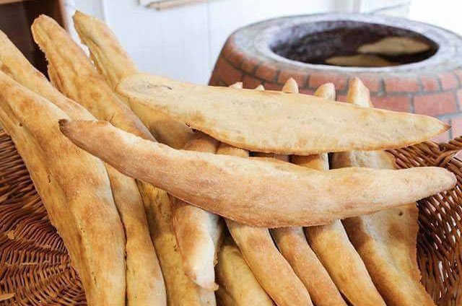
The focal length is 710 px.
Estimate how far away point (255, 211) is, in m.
0.705
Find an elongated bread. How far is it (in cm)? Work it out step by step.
Location: (254, 179)
Edge pixels: (63, 133), (453, 185)
Apparent size = sqrt((453 - 63)^2 + (185 - 133)^2) = 393 px
Actual size: about 38.9 cm
Distance = focal length * actual size / apparent size = 710 * 38.9 / 393 = 70.3 cm
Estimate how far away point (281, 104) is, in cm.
77.8
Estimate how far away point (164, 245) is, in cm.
75.2
